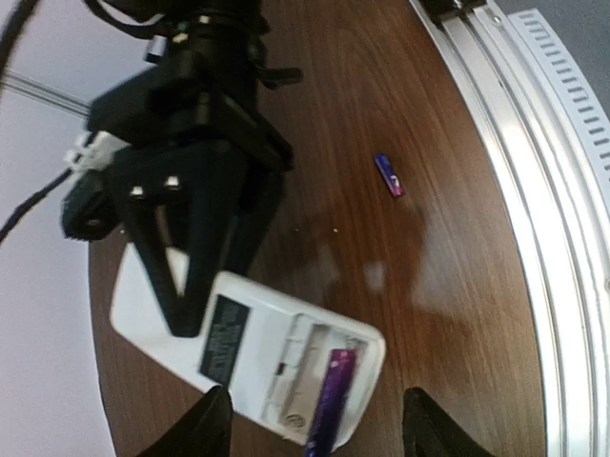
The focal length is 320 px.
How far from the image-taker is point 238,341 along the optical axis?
11.9cm

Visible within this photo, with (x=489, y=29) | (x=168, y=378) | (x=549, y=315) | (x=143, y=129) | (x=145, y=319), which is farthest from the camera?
(x=168, y=378)

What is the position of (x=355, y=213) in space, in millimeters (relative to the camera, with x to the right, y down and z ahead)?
(39, -23, 297)

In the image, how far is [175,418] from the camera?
38.0 centimetres

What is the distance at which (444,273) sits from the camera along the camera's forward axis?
252mm

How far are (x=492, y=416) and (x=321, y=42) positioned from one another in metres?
0.435

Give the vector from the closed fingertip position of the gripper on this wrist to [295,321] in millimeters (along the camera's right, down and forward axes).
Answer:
(-8, -22, 22)

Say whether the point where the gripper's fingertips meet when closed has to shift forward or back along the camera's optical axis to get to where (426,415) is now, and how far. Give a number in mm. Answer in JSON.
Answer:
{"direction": "back", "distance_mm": 21}

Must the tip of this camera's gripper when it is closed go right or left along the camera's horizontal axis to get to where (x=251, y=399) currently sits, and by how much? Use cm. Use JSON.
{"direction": "left", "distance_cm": 2.6}

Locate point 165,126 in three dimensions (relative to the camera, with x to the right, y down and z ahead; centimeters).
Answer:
(-5.7, -4.3, 10.9)

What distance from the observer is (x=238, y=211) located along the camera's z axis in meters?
0.148

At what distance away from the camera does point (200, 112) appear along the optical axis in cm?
10.3

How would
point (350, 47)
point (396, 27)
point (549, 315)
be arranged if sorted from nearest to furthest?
point (549, 315), point (396, 27), point (350, 47)

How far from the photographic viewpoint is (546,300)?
0.208 m

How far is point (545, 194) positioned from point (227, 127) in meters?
0.248

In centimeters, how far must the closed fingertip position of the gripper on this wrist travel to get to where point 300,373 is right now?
2.3

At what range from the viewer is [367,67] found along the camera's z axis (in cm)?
31.0

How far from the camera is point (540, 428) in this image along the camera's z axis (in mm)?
190

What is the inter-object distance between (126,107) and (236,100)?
4.6 cm

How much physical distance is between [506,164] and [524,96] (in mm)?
72

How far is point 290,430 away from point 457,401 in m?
0.187

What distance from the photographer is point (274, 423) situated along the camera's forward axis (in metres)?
0.112

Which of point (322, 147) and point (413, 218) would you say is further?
point (322, 147)

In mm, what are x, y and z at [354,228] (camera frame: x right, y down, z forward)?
(38, -9, 296)

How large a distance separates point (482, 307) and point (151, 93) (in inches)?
10.31

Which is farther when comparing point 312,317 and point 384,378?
point 384,378

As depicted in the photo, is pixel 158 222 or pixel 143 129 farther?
pixel 158 222
